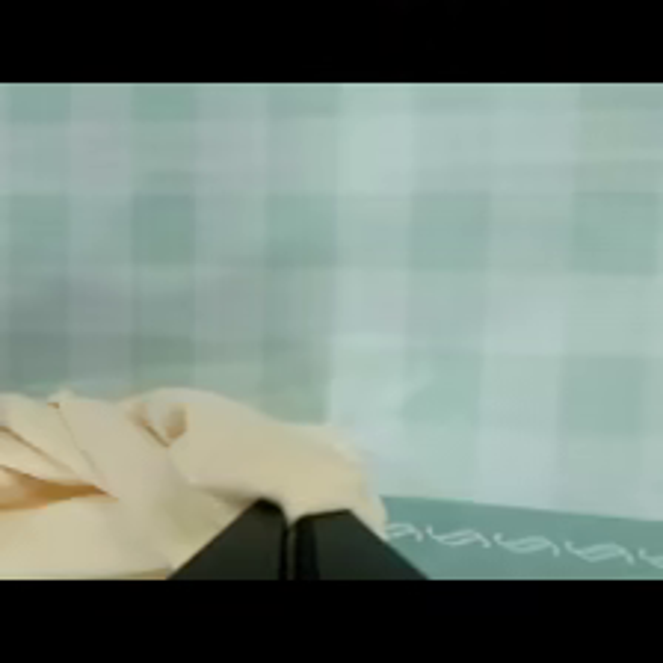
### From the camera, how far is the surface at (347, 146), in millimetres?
The surface at (347, 146) sits 356 millimetres from the camera.

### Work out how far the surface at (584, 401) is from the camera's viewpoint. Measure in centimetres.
Seen from the camera, the surface at (584, 401) lies at a depth of 34.1 centimetres.

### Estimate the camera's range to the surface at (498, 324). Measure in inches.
Seen from the camera, the surface at (498, 324) lies at a depth of 13.6 inches.

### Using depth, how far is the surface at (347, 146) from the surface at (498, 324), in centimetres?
A string stretched from the surface at (347, 146) to the surface at (498, 324) would measure 12.1 centimetres.

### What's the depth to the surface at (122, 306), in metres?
From the lens, the surface at (122, 306) is about 0.389 metres away.

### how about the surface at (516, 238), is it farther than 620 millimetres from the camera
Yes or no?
No.

